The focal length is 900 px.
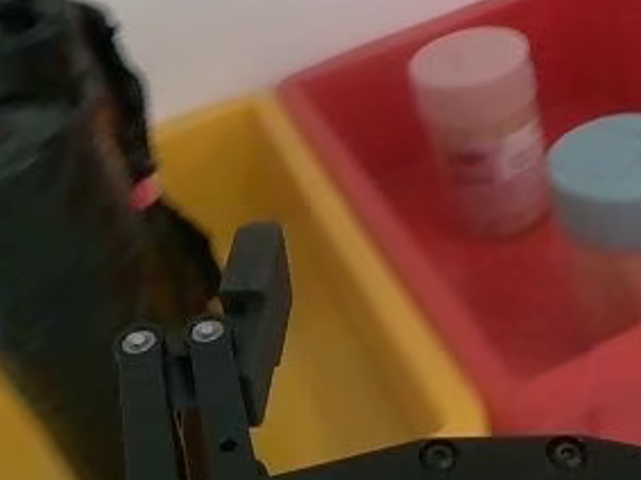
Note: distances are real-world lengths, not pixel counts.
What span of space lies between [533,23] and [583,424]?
26.1cm

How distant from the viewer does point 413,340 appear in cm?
26.3

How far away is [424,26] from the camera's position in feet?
1.409

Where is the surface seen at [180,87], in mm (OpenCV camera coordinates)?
(-61, -69, 406)

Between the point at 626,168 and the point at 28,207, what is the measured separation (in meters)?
0.176

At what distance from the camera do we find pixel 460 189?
1.277 feet

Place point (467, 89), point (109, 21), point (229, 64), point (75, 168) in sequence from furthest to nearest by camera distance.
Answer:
point (229, 64) → point (467, 89) → point (109, 21) → point (75, 168)

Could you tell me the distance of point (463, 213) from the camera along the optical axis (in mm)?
405

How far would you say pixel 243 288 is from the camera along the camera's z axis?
0.539 ft

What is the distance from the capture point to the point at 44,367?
0.749 feet

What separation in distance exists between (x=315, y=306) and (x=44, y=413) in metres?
0.172

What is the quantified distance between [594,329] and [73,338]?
0.570 ft

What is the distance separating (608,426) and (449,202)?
21.1cm

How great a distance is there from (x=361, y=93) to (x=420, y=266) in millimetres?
155

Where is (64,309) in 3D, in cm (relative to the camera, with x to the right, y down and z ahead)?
(-5.9, 1.6, 22.0)

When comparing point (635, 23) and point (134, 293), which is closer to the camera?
point (134, 293)

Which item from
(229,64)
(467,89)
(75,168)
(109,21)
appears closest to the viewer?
(75,168)

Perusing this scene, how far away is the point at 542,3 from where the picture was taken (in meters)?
0.435

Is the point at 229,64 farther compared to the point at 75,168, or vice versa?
the point at 229,64

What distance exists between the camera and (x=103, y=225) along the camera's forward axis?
221 millimetres

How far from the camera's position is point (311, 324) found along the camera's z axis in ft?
1.280

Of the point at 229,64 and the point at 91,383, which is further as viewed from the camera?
the point at 229,64

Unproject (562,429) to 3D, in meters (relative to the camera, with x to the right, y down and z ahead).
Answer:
(0.064, 0.050, 0.233)
